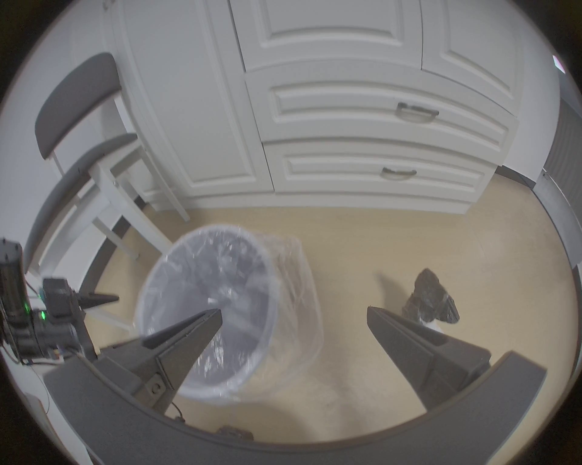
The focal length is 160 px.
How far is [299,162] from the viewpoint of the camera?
43.8 cm

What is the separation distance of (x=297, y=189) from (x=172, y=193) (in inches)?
19.94

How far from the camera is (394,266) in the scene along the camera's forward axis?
15.46 inches

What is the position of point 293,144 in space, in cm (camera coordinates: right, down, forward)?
(0.8, -24.1, 39.5)

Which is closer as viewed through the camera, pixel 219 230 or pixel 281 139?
pixel 219 230

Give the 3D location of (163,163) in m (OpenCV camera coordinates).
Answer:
(-0.505, -0.274, 0.485)

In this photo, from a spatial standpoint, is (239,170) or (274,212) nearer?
(239,170)

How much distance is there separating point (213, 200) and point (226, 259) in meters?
0.49

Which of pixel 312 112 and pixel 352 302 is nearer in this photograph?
pixel 312 112

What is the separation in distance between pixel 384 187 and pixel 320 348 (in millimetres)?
491

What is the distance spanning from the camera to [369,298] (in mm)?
355

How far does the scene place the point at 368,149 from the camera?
36.6 cm

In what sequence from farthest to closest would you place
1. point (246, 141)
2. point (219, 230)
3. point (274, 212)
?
1. point (274, 212)
2. point (246, 141)
3. point (219, 230)

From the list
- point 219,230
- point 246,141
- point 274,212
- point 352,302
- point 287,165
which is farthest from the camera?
point 274,212

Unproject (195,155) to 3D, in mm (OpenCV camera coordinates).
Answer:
(-326, -265, 454)

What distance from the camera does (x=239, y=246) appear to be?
22.8 cm

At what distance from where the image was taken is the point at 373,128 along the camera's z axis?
0.31m

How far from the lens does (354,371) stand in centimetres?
25.9

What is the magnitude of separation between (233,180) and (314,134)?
321 mm

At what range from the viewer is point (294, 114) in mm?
324

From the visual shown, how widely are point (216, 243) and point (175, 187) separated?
1.877ft

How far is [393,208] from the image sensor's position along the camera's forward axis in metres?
0.52

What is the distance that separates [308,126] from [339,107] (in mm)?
86
